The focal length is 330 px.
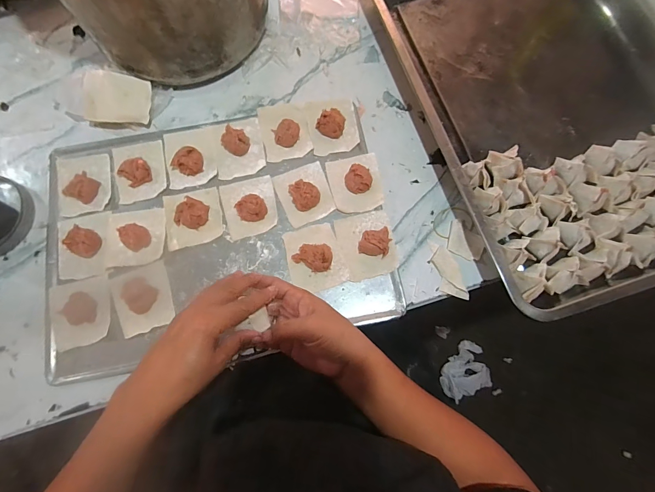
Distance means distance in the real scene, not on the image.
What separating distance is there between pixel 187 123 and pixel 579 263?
1.880ft

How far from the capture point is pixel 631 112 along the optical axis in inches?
20.43

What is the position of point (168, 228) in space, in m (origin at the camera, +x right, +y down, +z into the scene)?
(-0.220, -0.025, 0.460)

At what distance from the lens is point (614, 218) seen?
43.8 cm

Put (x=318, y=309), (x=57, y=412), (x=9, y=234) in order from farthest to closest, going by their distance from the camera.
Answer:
(x=9, y=234)
(x=57, y=412)
(x=318, y=309)

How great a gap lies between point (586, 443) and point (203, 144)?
1.429 meters

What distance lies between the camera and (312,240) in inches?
17.89

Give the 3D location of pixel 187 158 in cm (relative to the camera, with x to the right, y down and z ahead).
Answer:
(-19.9, -12.4, 47.5)

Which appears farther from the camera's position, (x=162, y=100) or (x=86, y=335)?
(x=162, y=100)

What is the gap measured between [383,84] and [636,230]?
0.411 meters

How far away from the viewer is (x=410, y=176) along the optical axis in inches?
18.96

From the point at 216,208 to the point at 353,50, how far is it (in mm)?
340

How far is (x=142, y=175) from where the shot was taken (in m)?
0.474

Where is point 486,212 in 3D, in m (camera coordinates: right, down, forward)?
(0.211, -0.045, 0.443)

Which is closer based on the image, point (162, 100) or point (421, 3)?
point (162, 100)

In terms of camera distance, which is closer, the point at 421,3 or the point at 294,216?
the point at 294,216

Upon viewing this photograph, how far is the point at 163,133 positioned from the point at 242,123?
117 millimetres

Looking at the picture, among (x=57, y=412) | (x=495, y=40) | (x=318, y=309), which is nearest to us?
(x=318, y=309)

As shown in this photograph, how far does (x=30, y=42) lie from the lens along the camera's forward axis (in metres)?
0.546

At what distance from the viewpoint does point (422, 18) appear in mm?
562

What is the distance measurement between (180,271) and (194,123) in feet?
0.747

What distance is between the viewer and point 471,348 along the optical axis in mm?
1067

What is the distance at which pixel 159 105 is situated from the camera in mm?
505
